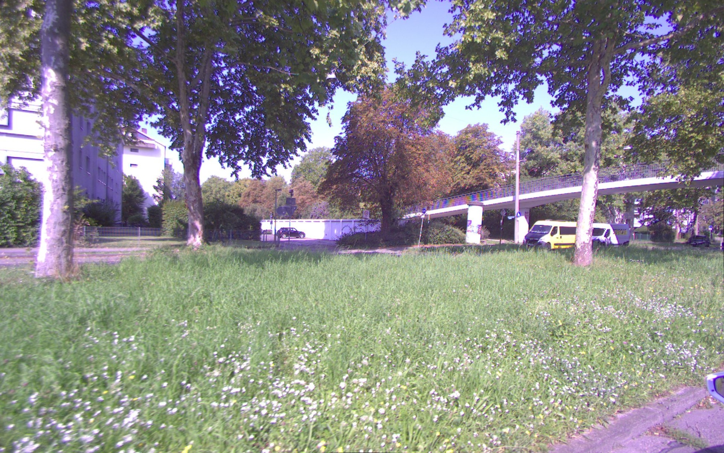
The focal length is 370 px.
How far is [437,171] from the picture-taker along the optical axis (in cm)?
2954

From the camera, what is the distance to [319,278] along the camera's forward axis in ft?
20.1

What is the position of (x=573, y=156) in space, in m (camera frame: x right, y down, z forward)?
(26.81, -8.96, 47.64)

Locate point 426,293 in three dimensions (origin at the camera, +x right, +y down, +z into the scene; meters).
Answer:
(0.83, 0.83, 5.00)

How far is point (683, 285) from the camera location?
6.83 meters

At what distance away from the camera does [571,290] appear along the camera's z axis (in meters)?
5.77

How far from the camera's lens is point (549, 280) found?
23.2ft

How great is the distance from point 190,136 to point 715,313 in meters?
18.9

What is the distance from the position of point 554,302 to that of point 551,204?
43.0 meters

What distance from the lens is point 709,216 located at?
78190 mm

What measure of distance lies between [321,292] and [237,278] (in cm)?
165

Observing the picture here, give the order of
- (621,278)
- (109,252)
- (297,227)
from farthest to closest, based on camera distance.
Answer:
(297,227), (109,252), (621,278)

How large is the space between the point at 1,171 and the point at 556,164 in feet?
180

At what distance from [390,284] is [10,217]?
2200 cm

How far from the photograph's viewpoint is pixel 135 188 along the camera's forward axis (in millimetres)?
66390

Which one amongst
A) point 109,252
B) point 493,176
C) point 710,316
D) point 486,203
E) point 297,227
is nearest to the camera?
point 710,316

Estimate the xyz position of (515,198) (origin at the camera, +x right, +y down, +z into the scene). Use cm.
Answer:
(1560, -308, 3845)

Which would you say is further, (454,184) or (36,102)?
(454,184)

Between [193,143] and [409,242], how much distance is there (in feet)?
61.3

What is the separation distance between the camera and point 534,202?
40.4m

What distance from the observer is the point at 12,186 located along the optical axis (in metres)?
19.1

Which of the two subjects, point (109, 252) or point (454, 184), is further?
point (454, 184)

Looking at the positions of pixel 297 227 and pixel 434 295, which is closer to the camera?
pixel 434 295
